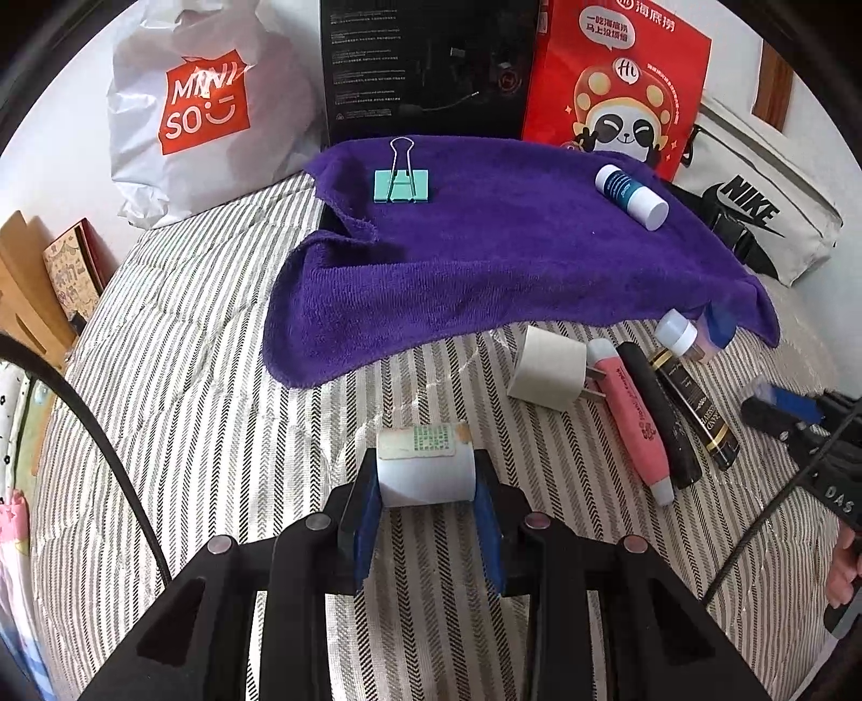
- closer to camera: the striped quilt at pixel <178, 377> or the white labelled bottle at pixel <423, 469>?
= white labelled bottle
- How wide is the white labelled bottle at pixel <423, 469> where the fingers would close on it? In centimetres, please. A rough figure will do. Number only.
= 3
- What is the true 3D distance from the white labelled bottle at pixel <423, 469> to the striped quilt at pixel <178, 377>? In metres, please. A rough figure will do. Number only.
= 0.15
